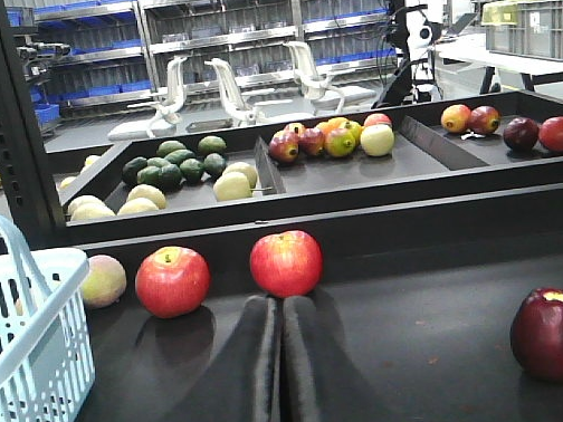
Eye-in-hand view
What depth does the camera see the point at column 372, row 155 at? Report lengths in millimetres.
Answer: approx. 1370 mm
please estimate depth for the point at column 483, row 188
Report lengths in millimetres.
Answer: approx. 941 mm
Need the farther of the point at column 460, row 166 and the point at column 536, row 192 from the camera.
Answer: the point at column 460, row 166
